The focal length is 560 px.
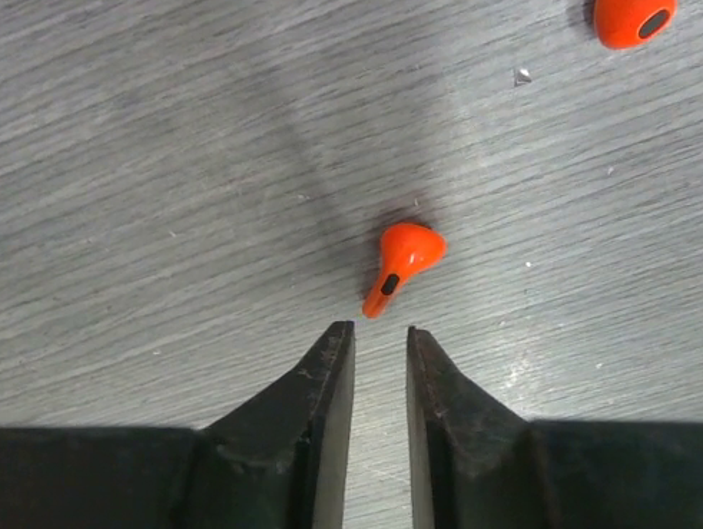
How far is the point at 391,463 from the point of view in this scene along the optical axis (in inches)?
7.94

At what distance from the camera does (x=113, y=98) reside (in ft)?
0.428

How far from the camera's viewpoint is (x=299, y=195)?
0.471 feet

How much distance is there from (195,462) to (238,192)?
0.115 metres

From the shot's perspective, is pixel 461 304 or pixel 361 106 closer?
pixel 361 106

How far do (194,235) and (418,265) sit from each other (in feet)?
0.195

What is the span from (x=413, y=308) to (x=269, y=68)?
76mm

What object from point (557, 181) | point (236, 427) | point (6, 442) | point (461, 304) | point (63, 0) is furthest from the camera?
point (461, 304)

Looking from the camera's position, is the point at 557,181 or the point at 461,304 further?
the point at 461,304

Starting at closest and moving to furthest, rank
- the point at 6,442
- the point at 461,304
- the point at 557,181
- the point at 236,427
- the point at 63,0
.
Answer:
the point at 6,442 < the point at 236,427 < the point at 63,0 < the point at 557,181 < the point at 461,304

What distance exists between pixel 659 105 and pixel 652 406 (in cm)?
10.8

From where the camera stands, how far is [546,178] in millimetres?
141

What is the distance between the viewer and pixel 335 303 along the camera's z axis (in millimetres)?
162

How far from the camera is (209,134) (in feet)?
0.443

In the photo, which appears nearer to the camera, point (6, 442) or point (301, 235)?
point (6, 442)

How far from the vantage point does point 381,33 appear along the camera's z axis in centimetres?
12.2

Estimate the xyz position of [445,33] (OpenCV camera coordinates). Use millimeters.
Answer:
(21, -50, 122)

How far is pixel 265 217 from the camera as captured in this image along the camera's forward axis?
0.147 meters

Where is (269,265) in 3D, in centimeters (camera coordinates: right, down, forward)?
(-2.2, 0.0, 15.5)

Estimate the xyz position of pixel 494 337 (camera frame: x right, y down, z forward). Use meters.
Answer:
(0.044, 0.022, 0.169)

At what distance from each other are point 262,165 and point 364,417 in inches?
3.69

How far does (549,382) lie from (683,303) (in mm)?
48

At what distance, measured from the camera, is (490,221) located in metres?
0.147
